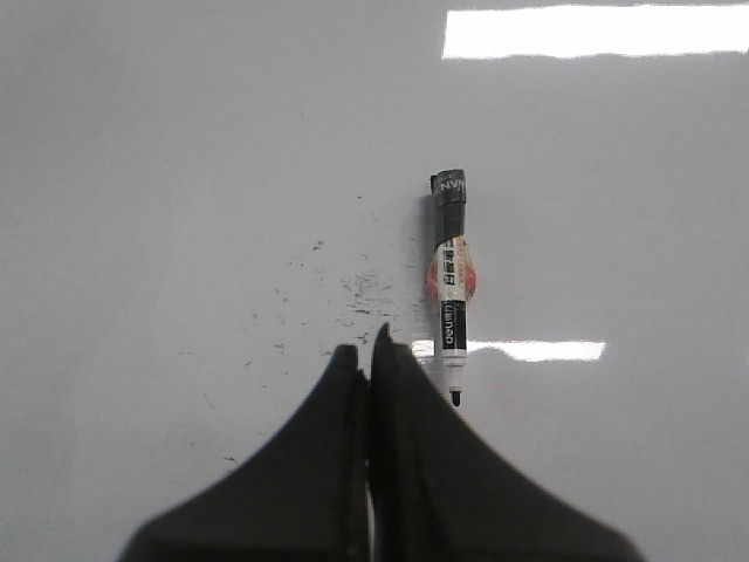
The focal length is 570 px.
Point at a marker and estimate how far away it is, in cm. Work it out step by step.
Pixel: (451, 275)
Edges: (427, 288), (474, 288)
Span in the image = 474 - 427 = 47 px
Actual span ≈ 2.8 cm
Distance from the camera = focal length * actual span / span in the image = 570 * 2.8 / 47 = 34.0 cm
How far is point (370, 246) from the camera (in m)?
0.368
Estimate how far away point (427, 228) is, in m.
0.370
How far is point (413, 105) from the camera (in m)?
0.390
